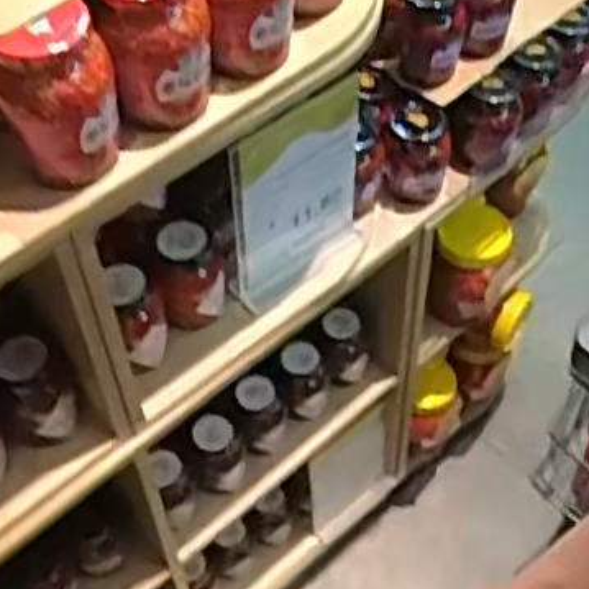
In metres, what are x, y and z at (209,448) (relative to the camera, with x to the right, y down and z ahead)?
(-0.104, 0.186, 1.182)

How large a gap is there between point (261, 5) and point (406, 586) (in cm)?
117.6

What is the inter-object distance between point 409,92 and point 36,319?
1.609 feet

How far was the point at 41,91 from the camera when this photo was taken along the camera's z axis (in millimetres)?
633

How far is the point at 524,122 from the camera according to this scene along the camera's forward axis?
1.117 m

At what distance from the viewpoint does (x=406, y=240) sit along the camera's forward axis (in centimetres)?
109.1

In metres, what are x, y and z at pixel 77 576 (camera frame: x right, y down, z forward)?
(-0.250, 0.326, 1.125)

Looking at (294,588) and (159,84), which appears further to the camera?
(294,588)

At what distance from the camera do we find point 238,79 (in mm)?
765

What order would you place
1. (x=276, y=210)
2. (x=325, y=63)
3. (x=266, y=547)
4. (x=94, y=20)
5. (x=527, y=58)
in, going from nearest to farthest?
(x=94, y=20), (x=325, y=63), (x=276, y=210), (x=527, y=58), (x=266, y=547)

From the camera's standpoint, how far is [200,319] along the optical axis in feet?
3.234

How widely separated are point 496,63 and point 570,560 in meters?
0.668

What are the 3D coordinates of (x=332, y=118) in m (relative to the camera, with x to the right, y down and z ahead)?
(0.035, -0.164, 0.915)

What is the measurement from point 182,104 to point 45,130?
0.365 ft

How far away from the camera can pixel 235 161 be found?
0.861m

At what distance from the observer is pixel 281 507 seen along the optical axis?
4.764 feet

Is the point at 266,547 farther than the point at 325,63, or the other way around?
the point at 266,547

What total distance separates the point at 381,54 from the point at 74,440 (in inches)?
20.35

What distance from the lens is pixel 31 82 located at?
2.066ft

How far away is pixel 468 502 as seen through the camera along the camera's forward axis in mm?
1671

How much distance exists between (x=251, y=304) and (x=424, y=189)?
0.239 metres

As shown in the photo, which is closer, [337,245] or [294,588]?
[337,245]

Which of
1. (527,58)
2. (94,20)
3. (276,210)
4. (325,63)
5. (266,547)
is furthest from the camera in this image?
(266,547)
